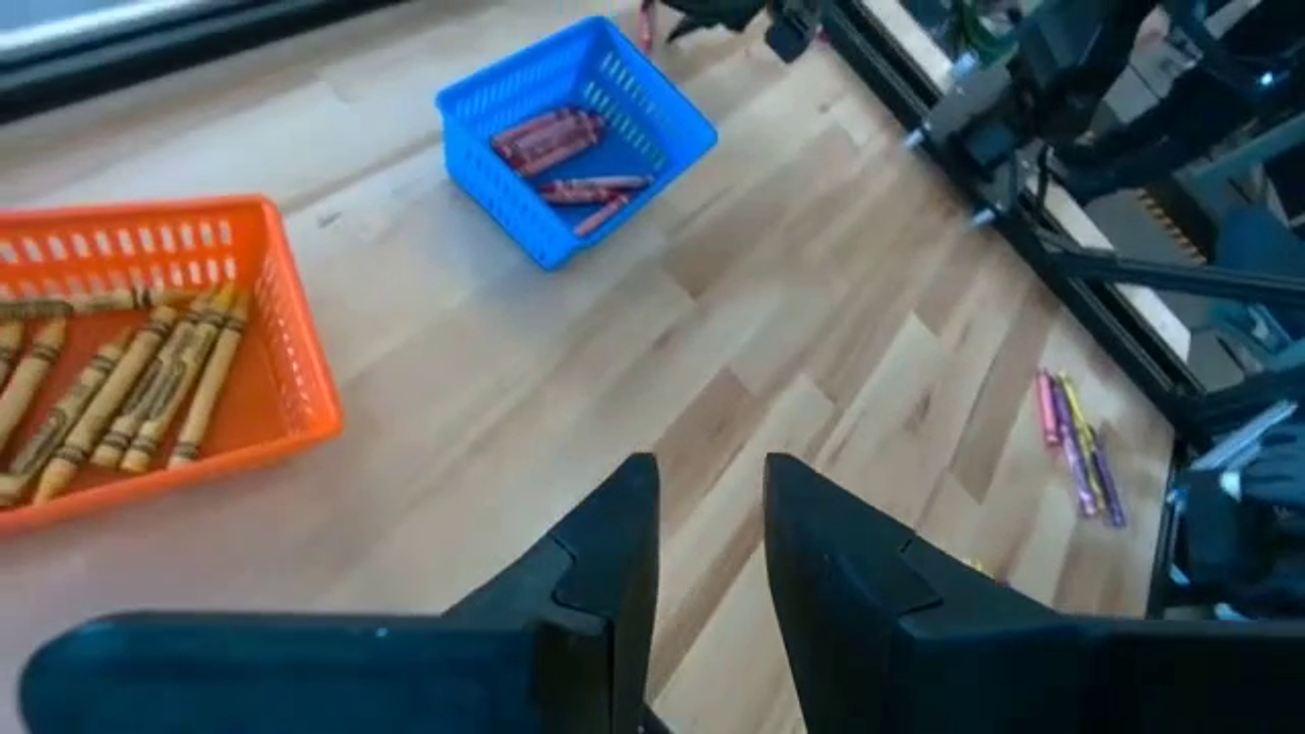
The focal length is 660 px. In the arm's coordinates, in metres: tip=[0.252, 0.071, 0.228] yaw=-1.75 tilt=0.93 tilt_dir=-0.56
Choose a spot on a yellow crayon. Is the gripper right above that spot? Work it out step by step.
Yellow crayon: pixel (33, 455)
Where the gripper would land: (443, 638)
Error right in the picture: about -0.163 m
Error up in the picture: about 0.054 m
Picture right, in the arm's axes = (cos(yaw), sin(yaw)) = (cos(-1.75), sin(-1.75)) = (-0.178, -0.984)
Picture up, in the arm's axes = (-sin(yaw), cos(yaw)) = (0.984, -0.178)
Move = error right * picture right + error up * picture up = -0.163 * (-0.178, -0.984) + 0.054 * (0.984, -0.178) = (0.082, 0.151) m
Target = tip + move = (0.252, 0.071) + (0.082, 0.151) = (0.334, 0.222) m
Distance to move = sqrt(0.082^2 + 0.151^2) = 0.172 m
Lined up (within 0.02 m)? 0.172 >= 0.02, so no
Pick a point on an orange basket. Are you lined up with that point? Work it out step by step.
Orange basket: pixel (196, 243)
Where the gripper would land: (443, 638)
Error right in the picture: about -0.134 m
Error up in the picture: about 0.146 m
Picture right, in the arm's axes = (cos(yaw), sin(yaw)) = (cos(-1.75), sin(-1.75)) = (-0.178, -0.984)
Picture up, in the arm's axes = (-sin(yaw), cos(yaw)) = (0.984, -0.178)
Move = error right * picture right + error up * picture up = -0.134 * (-0.178, -0.984) + 0.146 * (0.984, -0.178) = (0.168, 0.106) m
Target = tip + move = (0.252, 0.071) + (0.168, 0.106) = (0.420, 0.177) m
Distance to move = sqrt(0.168^2 + 0.106^2) = 0.199 m
Lined up (within 0.02 m)? 0.199 >= 0.02, so no
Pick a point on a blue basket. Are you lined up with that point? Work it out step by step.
Blue basket: pixel (582, 70)
Where the gripper would land: (443, 638)
Error right in the picture: about 0.030 m
Error up in the picture: about 0.359 m
Picture right, in the arm's axes = (cos(yaw), sin(yaw)) = (cos(-1.75), sin(-1.75)) = (-0.178, -0.984)
Picture up, in the arm's axes = (-sin(yaw), cos(yaw)) = (0.984, -0.178)
Move = error right * picture right + error up * picture up = 0.030 * (-0.178, -0.984) + 0.359 * (0.984, -0.178) = (0.348, -0.093) m
Target = tip + move = (0.252, 0.071) + (0.348, -0.093) = (0.600, -0.022) m
Distance to move = sqrt(0.348^2 + (-0.093)^2) = 0.360 m
Lined up (within 0.02 m)? 0.360 >= 0.02, so no
